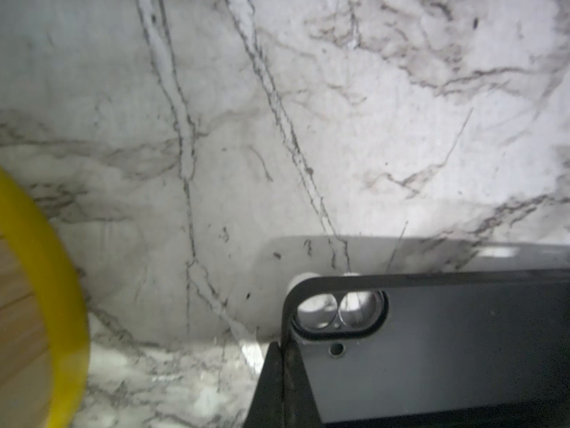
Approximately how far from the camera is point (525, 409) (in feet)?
0.40

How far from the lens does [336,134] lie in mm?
94

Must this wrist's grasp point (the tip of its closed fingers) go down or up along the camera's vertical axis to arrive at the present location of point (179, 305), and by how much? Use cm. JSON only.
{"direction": "up", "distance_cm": 1.8}

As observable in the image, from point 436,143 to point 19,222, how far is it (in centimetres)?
15.4

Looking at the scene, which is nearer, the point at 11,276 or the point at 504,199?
the point at 11,276

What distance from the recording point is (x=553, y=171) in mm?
107

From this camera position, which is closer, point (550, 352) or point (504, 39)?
point (504, 39)

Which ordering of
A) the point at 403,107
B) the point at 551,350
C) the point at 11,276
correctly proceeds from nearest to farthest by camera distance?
the point at 11,276
the point at 403,107
the point at 551,350

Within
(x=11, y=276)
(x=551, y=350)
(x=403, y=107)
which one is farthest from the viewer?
(x=551, y=350)

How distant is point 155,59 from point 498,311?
0.17 meters

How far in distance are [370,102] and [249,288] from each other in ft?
0.28

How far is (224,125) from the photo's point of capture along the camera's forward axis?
0.292 ft

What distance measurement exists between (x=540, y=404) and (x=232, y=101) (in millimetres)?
201

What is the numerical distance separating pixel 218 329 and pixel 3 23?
0.406 feet

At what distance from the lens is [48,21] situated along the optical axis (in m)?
0.08

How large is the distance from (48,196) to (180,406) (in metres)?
0.10

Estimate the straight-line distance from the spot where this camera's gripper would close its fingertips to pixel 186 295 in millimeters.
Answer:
43

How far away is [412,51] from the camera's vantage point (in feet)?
0.31

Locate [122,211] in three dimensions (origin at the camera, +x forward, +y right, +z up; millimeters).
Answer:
(88, -61, 1)

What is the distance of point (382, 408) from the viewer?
0.11 metres

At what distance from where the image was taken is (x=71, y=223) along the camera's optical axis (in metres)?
0.09

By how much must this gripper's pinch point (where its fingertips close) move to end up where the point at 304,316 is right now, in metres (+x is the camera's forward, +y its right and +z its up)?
(0.008, 0.012, 0.012)

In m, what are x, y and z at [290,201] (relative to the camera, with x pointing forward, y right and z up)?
(0.095, 0.002, 0.004)

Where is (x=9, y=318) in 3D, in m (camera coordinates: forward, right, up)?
(0.066, -0.080, -0.028)

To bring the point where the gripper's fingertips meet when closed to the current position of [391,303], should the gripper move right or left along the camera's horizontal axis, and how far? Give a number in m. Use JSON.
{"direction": "right", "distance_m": 0.049}

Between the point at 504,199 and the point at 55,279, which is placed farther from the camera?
the point at 504,199

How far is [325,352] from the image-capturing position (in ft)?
0.34
